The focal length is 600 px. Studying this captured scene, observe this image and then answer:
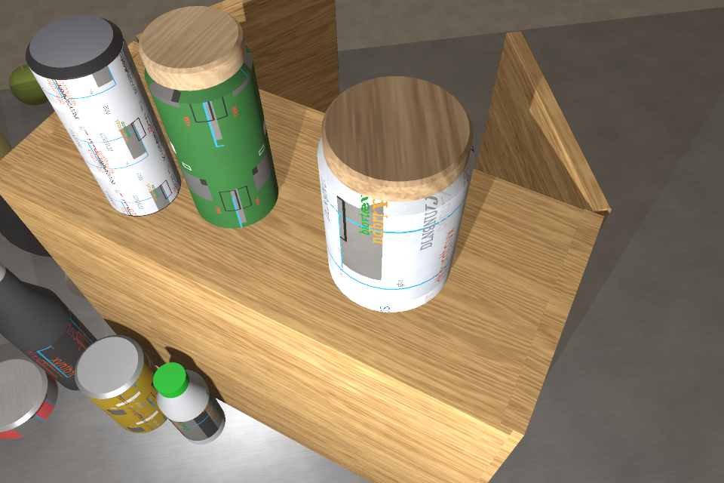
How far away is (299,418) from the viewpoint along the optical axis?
56.6 centimetres

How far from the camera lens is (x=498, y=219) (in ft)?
1.401

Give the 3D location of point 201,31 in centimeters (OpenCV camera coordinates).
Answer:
(-8.6, -11.3, 32.2)

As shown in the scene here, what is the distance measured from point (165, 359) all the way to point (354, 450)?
0.781ft

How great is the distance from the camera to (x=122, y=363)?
583mm

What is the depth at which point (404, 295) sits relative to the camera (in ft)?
1.192

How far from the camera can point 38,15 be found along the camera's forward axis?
6.825 feet

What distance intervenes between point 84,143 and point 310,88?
37.3 cm

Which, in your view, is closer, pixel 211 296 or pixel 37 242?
pixel 211 296

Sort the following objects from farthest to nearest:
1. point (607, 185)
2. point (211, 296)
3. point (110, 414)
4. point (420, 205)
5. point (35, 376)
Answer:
1. point (607, 185)
2. point (35, 376)
3. point (110, 414)
4. point (211, 296)
5. point (420, 205)

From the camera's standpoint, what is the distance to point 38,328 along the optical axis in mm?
578

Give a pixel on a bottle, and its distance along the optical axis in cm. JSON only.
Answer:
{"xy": [188, 403], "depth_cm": 57.4}

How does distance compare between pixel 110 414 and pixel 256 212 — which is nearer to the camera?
pixel 256 212

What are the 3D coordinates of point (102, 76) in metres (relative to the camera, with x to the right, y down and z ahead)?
(-0.142, -0.090, 0.329)

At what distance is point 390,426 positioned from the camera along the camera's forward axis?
44.3 cm

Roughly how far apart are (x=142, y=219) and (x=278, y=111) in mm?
140

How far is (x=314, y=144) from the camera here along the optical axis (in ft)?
1.535

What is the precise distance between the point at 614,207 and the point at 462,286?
0.524m

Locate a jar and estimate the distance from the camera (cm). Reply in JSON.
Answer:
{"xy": [394, 189], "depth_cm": 28.2}
